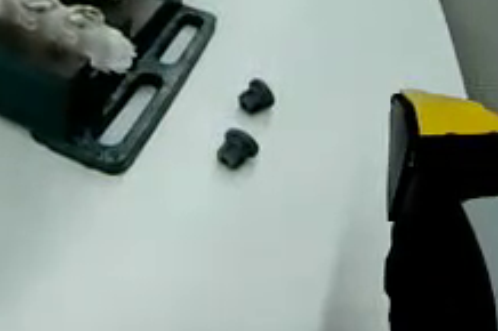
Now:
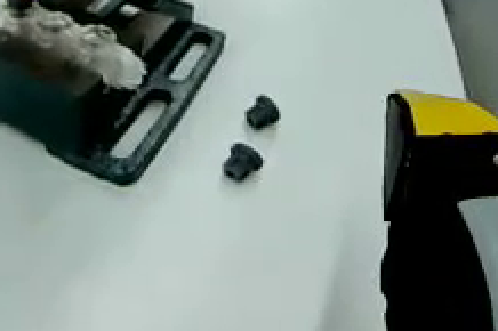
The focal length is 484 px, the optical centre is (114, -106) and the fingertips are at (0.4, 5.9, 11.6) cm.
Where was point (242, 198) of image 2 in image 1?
[237, 187]
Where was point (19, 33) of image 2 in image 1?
[3, 14]
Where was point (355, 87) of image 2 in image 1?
[350, 71]
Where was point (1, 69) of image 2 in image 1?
out of view
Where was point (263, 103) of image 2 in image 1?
[257, 87]
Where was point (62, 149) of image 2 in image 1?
[49, 136]
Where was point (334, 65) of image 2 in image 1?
[329, 47]
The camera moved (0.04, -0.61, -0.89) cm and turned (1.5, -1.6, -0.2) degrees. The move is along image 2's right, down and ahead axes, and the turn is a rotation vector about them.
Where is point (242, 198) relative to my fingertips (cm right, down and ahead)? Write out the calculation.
In image 1: (237, 187)
Lens distortion: too large to triangulate
Depth: about 19.3 cm
Right of the camera: about 6.1 cm
Down from the camera: about 14.7 cm
From the fingertips = (right, down, depth) - fingertips = (6.1, 14.7, 19.3) - (0.4, 5.9, 11.6) = (5.7, 8.8, 7.7) cm
Between the fingers? no
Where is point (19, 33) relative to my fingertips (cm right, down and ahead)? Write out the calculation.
In image 1: (3, 14)
Lens distortion: small
Without the rotation = (3, 14) rotated by (-1.5, 1.6, 0.2) degrees = (16, 26)
Disparity in y = 26 - 33 = -7 px, too small to triangulate
Depth: about 23.4 cm
Right of the camera: about -4.8 cm
Down from the camera: about 7.0 cm
From the fingertips = (right, down, depth) - fingertips = (-4.8, 7.0, 23.4) - (0.4, 5.9, 11.6) = (-5.2, 1.1, 11.8) cm
Between the fingers? no
